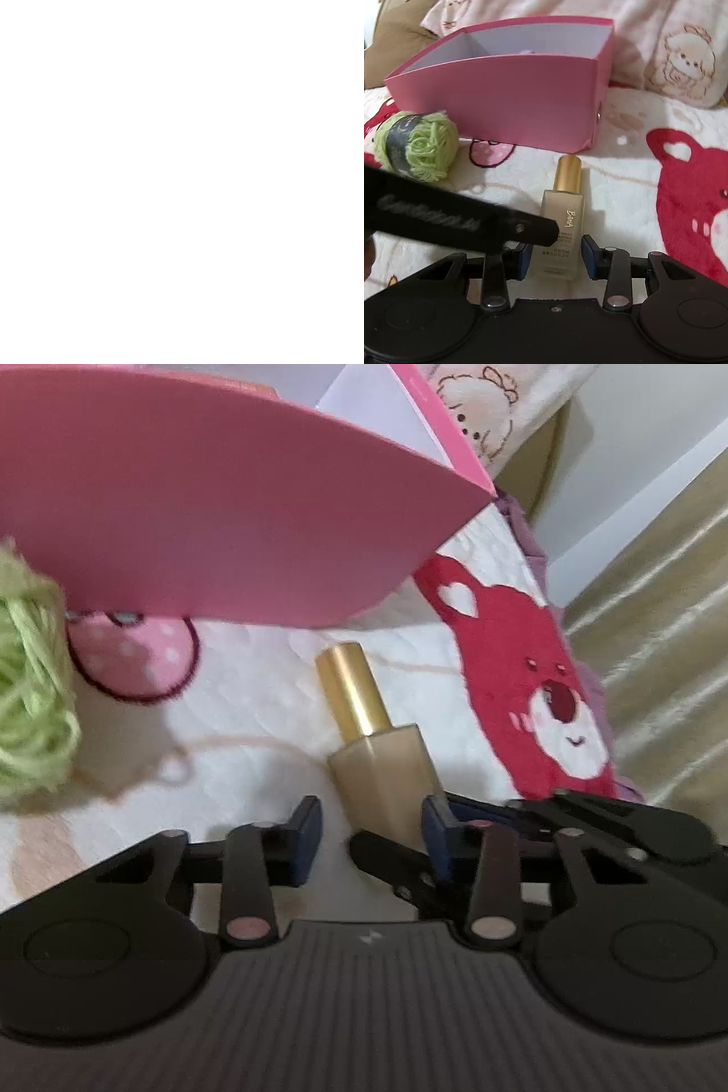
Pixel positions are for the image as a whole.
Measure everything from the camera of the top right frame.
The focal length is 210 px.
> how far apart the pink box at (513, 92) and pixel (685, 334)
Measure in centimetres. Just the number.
19.7
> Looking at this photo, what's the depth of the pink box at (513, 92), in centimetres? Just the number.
17.6
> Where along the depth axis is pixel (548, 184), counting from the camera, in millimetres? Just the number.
201
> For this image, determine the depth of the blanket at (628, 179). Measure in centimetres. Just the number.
19.1
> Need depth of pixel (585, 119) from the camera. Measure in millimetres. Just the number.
176
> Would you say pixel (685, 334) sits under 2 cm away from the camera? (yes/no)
no
